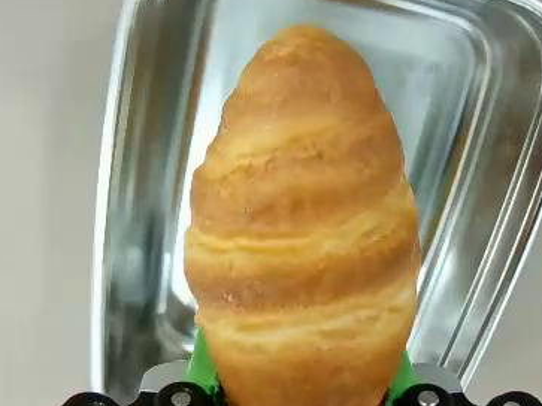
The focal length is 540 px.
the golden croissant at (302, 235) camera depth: 10.2 cm
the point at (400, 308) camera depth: 10.7 cm
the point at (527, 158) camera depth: 15.3 cm
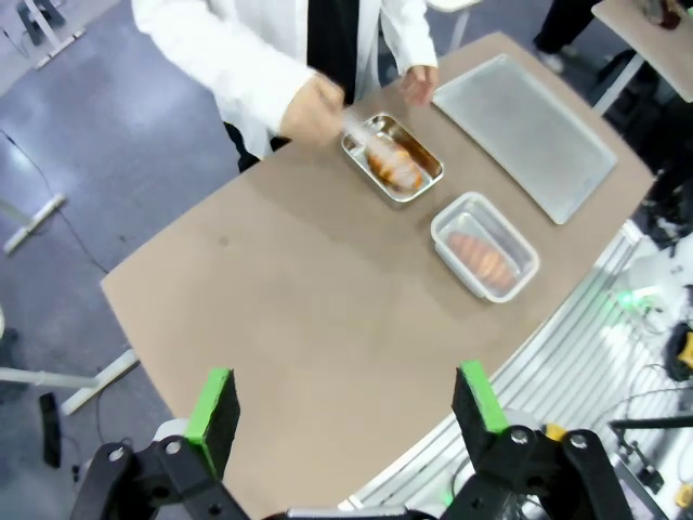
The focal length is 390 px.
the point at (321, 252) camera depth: 70.5 cm
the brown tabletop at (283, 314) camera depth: 66.8 cm
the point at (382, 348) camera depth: 65.5 cm
